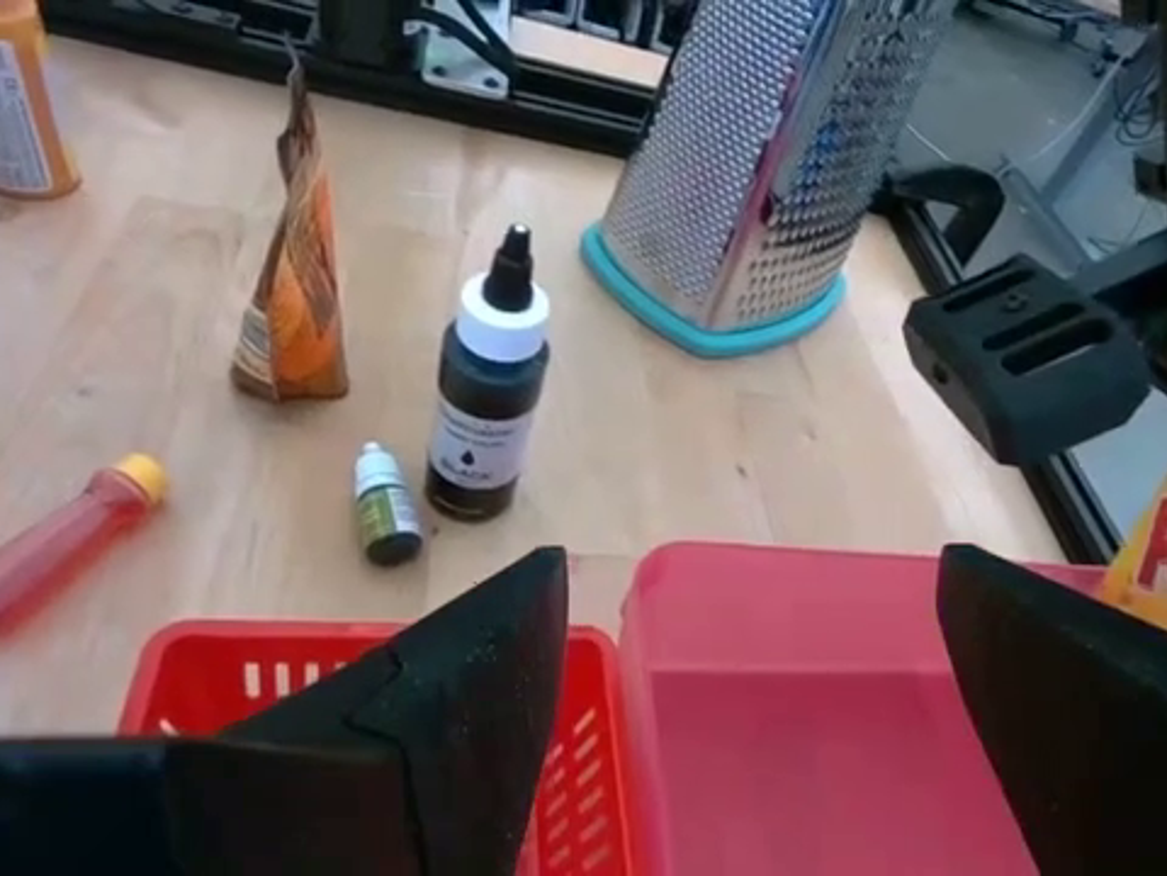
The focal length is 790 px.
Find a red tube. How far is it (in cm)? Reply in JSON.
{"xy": [40, 548], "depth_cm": 22.9}
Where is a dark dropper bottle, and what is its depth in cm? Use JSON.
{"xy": [485, 388], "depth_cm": 24.9}
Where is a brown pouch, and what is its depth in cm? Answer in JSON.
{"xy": [292, 268], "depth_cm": 26.4}
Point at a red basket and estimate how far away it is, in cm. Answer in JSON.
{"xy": [258, 682], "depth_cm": 19.9}
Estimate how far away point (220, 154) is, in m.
0.397
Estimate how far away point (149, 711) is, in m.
0.173
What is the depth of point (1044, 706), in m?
0.080
